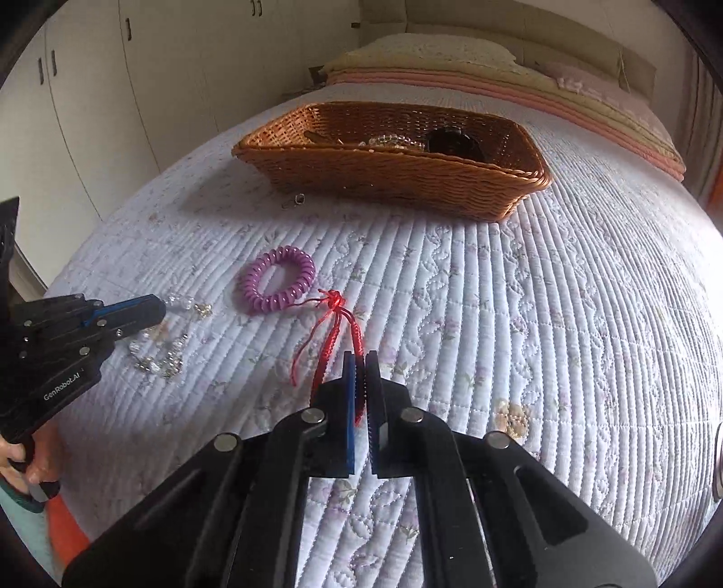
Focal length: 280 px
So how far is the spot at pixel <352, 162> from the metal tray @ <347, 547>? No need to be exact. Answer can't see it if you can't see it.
can't see it

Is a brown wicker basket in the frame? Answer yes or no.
Yes

